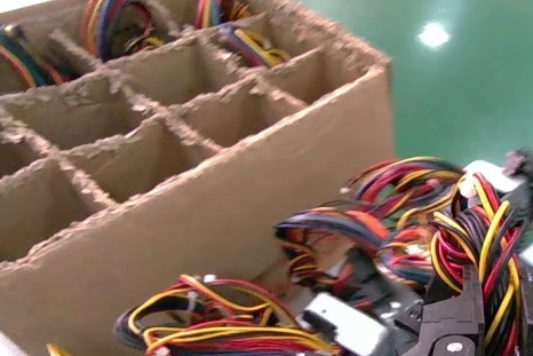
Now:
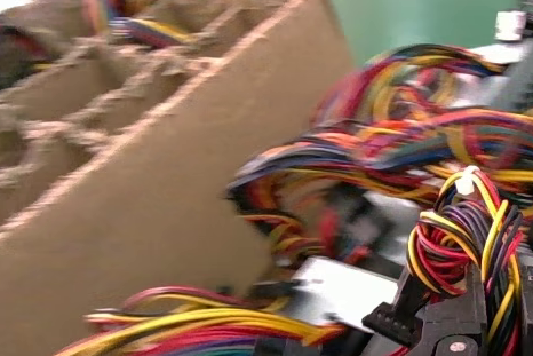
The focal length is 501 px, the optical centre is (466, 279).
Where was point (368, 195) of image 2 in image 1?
[379, 267]
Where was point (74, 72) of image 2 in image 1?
[175, 56]
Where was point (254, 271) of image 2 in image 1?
[266, 264]
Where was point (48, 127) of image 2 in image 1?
[151, 106]
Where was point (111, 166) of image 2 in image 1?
[203, 176]
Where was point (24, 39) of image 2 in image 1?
[143, 9]
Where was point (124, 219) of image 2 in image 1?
[198, 213]
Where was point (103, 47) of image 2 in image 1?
[203, 41]
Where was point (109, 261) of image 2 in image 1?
[178, 239]
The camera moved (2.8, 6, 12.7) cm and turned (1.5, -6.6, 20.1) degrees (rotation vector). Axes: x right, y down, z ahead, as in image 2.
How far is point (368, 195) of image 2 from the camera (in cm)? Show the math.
Same point in image 1: (379, 267)
Lens distortion: small
With the camera's turn undone = (379, 267) rotated by (-1.5, 6.6, -20.1) degrees = (440, 300)
Disparity in y = 300 - 195 = 105 px
Pixels from centre = 300 - 279 = 21 px
Depth = (focal length * move down - pixels from centre * move ahead) / disparity = (501 * 6 - 21 * 12.7) / 105 = (3006 - 266.7) / 105 = 2739.3 / 105 = 26.1 cm
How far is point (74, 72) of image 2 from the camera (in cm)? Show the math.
Same point in image 1: (175, 56)
Lens distortion: small
With the camera's turn undone = (175, 56) rotated by (-1.5, 6.6, -20.1) degrees = (198, 180)
Disparity in x = 198 - 74 = 124 px
Pixels from centre = 198 - 466 = -268 px
Depth = (focal length * move right - pixels from centre * move ahead) / disparity = (501 * 2.8 - (-268) * 12.7) / 124 = (1402.8 - (-3403.6)) / 124 = 4806.4 / 124 = 38.8 cm
